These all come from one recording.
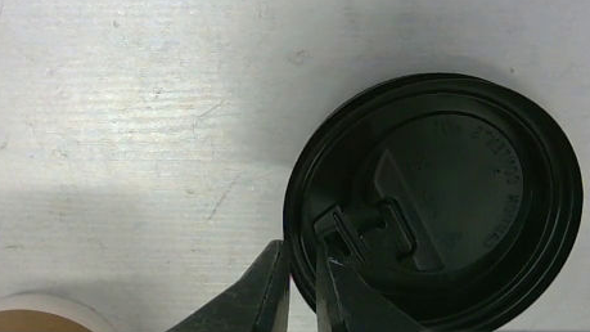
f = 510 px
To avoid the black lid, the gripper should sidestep left.
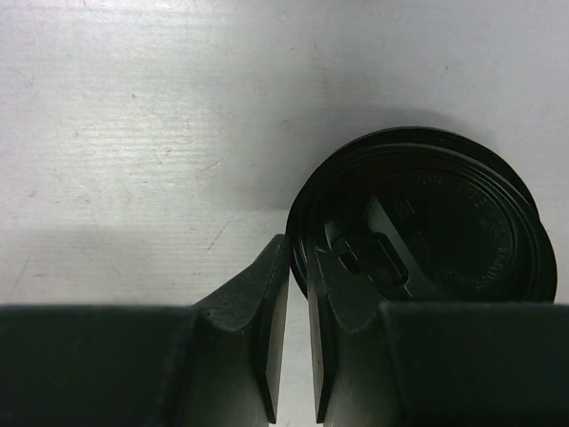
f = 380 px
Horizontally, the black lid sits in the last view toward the right.
